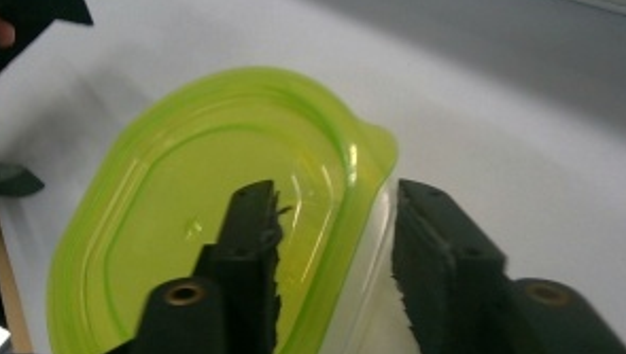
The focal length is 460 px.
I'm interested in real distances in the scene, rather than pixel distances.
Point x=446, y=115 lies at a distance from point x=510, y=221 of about 4.9 cm.
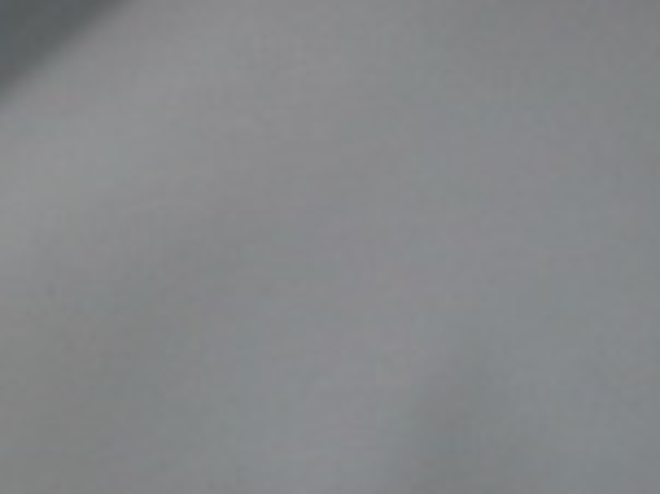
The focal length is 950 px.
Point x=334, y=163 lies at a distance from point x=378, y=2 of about 5.2 cm.
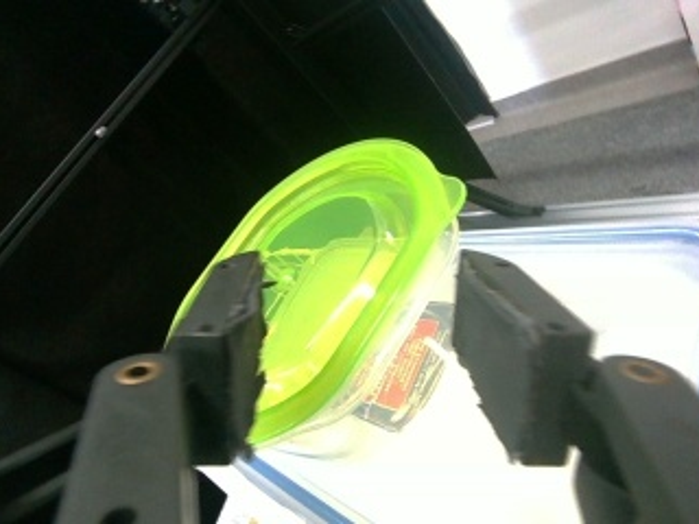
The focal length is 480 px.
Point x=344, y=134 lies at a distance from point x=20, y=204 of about 84.5 cm.
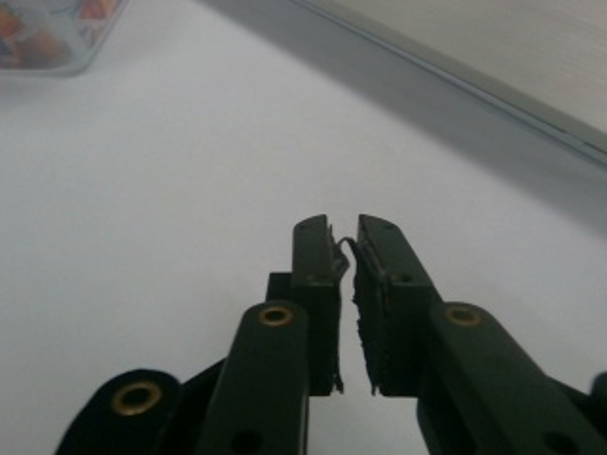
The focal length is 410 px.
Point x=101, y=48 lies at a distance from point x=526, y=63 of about 25.7 cm.
